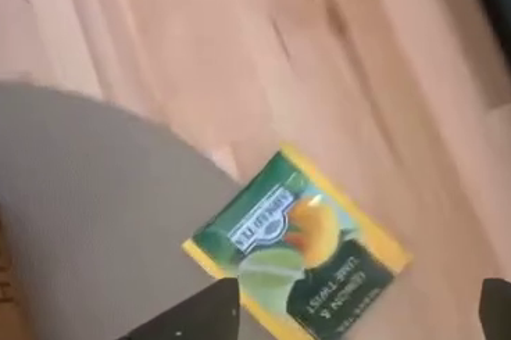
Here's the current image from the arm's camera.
(1) The yellow-green tea packet width?
Solution: Approximately 2.9 inches
(2) What depth does the camera see the yellow-green tea packet at?
Solution: Approximately 7.7 inches
